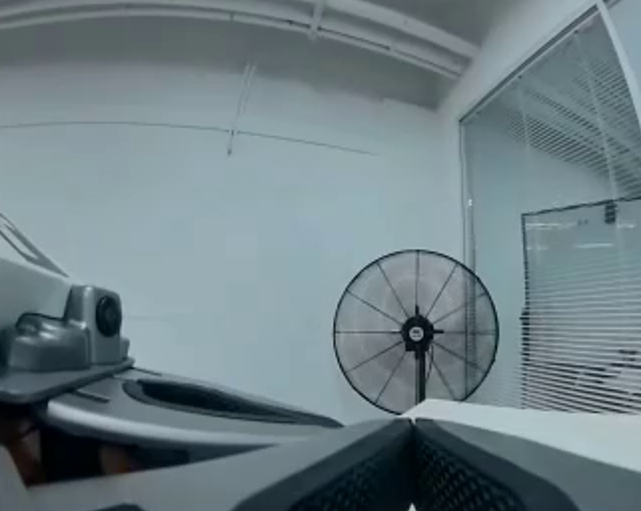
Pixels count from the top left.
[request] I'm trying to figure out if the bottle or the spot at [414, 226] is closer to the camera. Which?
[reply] The camera can't see the bottle from here.
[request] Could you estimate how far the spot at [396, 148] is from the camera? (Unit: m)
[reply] 1.92 m.
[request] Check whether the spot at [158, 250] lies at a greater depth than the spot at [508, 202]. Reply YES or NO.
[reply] YES.
